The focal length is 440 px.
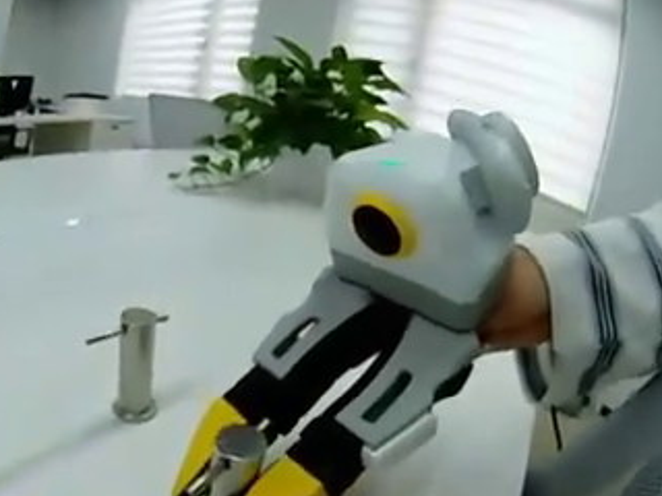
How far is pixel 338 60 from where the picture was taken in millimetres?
928

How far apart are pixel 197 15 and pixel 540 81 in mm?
2625

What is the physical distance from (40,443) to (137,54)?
4.216 metres

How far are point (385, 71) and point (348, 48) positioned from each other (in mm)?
301

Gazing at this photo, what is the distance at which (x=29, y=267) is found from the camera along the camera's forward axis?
360mm

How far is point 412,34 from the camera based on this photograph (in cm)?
244.2

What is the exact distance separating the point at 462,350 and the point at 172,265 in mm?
353

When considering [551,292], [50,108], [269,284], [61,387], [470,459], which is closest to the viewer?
[551,292]

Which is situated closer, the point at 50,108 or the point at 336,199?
the point at 336,199

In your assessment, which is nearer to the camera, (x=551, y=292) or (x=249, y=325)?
(x=551, y=292)

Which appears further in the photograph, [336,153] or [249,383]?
[336,153]

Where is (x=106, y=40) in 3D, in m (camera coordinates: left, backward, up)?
(2.121, -3.762, 2.291)

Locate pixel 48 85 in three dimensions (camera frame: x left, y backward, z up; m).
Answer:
(3.238, -4.313, 2.202)

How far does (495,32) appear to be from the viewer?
87.11 inches

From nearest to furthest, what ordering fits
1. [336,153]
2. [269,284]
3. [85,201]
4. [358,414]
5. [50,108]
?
[358,414], [269,284], [85,201], [336,153], [50,108]

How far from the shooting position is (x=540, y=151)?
219.9 centimetres

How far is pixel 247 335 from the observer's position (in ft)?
1.136

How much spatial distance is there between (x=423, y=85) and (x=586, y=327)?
8.277 feet

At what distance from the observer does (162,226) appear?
1.869ft

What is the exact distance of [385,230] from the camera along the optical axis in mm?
163

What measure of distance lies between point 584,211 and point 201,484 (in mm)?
2470

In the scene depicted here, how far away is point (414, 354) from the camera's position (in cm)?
17.5

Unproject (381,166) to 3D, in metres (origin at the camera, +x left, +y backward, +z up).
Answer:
(-0.019, -0.162, 0.031)
